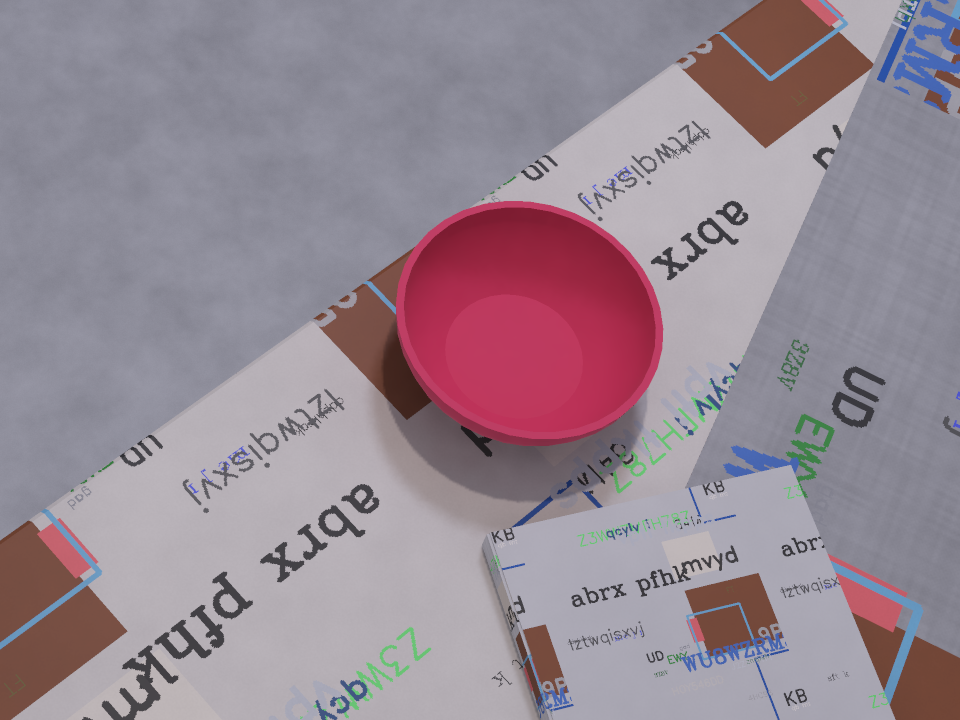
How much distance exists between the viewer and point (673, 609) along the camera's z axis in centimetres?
78.1

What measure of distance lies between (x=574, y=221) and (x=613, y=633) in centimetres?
16.4

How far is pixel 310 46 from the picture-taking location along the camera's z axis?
1.977 meters

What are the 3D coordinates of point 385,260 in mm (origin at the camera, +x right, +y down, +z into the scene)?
(-84, -89, 1882)

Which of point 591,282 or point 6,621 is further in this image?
point 591,282

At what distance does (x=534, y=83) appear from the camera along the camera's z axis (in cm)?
200.6

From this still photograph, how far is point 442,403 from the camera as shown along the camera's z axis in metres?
0.780

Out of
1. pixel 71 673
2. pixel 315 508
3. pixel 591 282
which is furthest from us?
pixel 591 282

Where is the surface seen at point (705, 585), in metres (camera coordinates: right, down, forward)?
(0.084, 0.084, 0.789)

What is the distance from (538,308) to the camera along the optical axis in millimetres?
841

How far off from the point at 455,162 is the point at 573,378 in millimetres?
1135

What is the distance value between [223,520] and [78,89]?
120.0cm

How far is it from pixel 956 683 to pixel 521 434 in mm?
193

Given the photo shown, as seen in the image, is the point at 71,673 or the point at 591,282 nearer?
the point at 71,673

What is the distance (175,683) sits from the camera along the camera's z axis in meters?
0.744

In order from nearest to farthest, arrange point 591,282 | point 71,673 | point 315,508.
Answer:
1. point 71,673
2. point 315,508
3. point 591,282

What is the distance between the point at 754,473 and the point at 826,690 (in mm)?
89

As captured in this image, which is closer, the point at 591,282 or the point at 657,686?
the point at 657,686

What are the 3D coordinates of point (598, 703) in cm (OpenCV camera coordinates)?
(4.3, 12.4, 75.8)

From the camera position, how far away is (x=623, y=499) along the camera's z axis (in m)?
0.812

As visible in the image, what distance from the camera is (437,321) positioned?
82.5cm

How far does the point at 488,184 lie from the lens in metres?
1.941

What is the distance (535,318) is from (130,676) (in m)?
0.216
